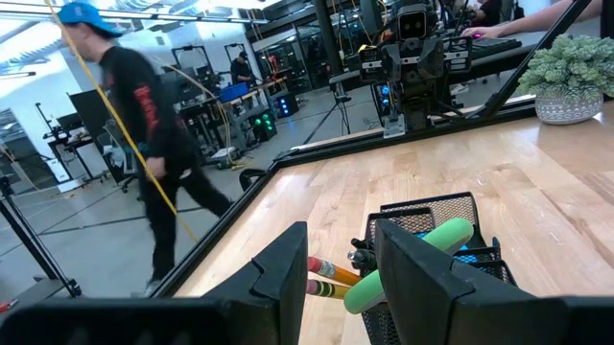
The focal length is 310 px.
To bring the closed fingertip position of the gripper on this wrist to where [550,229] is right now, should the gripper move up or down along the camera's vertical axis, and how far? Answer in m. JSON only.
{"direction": "down", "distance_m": 0.039}

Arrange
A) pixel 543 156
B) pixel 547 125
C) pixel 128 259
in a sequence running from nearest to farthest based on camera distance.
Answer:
pixel 543 156, pixel 547 125, pixel 128 259

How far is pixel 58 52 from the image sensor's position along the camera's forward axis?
15.490 ft

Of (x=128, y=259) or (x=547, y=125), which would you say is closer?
(x=547, y=125)

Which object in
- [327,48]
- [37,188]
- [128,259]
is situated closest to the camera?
[327,48]

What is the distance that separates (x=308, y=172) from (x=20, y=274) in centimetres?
353.5

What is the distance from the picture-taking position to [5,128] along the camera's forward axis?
451.0 centimetres

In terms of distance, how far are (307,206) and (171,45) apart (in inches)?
204.04

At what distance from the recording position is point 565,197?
37.0 cm

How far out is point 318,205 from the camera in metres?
0.555

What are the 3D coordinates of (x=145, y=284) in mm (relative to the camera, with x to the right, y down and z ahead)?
(-1151, 761, 2162)

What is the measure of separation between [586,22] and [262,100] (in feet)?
15.912

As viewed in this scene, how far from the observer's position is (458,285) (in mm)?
62

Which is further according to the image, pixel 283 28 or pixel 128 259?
pixel 283 28

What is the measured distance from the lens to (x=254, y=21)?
508.4 centimetres

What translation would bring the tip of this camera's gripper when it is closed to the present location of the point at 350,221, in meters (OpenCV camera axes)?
(0.052, 0.051, 0.361)

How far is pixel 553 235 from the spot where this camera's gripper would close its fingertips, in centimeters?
32.7

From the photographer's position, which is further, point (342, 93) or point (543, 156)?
point (342, 93)

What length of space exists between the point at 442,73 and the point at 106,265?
3036mm

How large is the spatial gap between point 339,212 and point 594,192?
327 millimetres

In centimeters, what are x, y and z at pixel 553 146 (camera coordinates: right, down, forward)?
(39.3, -4.8, 49.5)

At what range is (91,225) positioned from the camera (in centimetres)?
377.4

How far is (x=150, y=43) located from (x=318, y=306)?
5.392m

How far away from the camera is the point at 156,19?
464.6 centimetres

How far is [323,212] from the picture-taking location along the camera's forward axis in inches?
20.69

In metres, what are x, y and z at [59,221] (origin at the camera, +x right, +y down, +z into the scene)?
(-3.519, 0.650, 4.333)

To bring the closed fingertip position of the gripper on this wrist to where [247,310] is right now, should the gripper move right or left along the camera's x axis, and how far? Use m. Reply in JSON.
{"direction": "left", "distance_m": 0.018}
